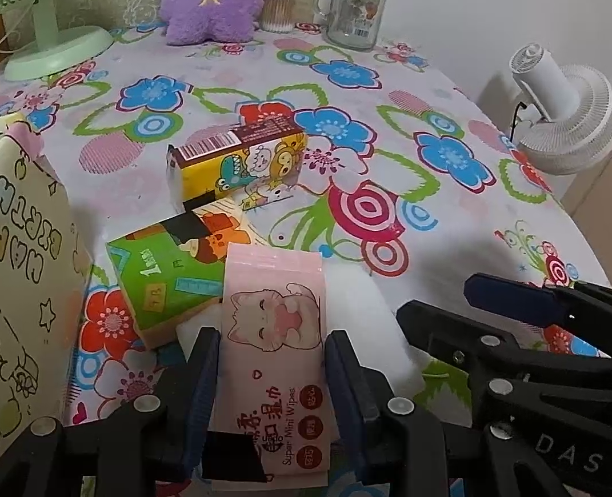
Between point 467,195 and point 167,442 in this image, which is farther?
point 467,195

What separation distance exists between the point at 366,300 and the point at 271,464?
0.258 feet

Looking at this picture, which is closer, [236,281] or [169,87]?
[236,281]

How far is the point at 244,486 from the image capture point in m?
0.096

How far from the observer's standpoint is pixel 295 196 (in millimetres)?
226

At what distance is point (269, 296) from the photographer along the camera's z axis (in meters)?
0.130

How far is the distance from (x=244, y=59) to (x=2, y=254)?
1.218 feet

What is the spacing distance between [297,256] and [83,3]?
23.35 inches

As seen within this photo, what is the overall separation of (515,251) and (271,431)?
0.714 ft

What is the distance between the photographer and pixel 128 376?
0.447 ft

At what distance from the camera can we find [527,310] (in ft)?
0.493

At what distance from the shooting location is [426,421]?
72mm

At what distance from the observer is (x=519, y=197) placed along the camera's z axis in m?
0.278

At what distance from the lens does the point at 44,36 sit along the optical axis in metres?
0.315

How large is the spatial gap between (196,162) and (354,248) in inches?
4.00

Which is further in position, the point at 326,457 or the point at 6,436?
the point at 326,457

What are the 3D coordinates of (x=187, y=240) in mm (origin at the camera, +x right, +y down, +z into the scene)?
(-55, -4, 157)

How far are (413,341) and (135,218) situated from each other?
16.7 centimetres

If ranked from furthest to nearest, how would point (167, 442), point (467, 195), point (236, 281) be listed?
point (467, 195), point (236, 281), point (167, 442)

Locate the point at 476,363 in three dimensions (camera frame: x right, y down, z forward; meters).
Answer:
(0.057, 0.038, 0.103)

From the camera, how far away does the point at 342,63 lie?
1.321 ft

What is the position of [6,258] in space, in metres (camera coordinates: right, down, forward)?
(-0.095, 0.003, 0.082)

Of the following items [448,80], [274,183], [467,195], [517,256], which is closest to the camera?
[274,183]
